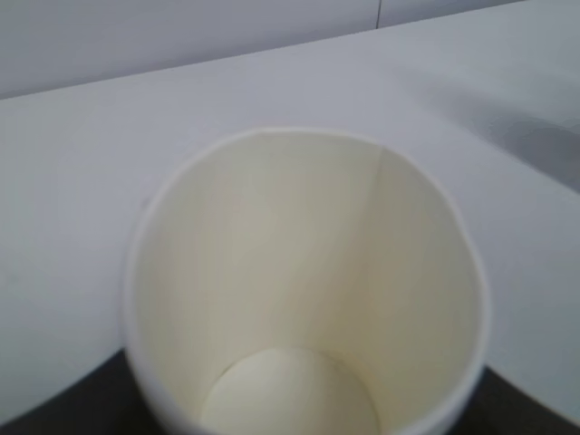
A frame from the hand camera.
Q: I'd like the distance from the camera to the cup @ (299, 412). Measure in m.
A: 0.145
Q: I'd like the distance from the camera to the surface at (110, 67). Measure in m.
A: 0.348
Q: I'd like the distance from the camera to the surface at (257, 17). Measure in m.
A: 0.395
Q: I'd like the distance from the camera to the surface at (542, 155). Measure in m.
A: 0.273
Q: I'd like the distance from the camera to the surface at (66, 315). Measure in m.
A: 0.169
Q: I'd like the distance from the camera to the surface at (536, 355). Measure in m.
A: 0.163
